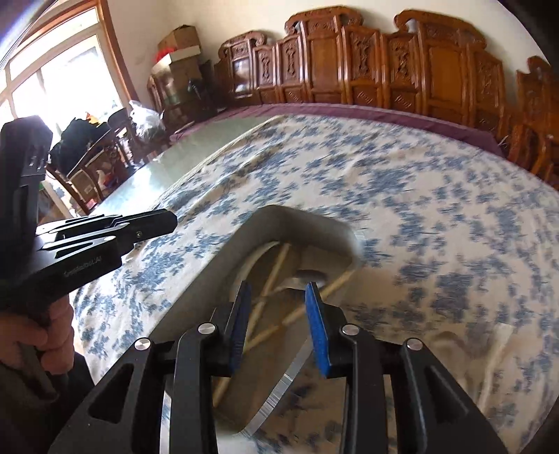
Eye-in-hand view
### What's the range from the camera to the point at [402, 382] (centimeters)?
5.4 cm

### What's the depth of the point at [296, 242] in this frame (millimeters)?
256 mm

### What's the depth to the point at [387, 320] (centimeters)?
17.3 cm

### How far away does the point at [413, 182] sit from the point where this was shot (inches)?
11.6 in

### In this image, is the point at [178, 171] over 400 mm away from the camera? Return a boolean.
true

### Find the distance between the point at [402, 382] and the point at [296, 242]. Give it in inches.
8.2 in

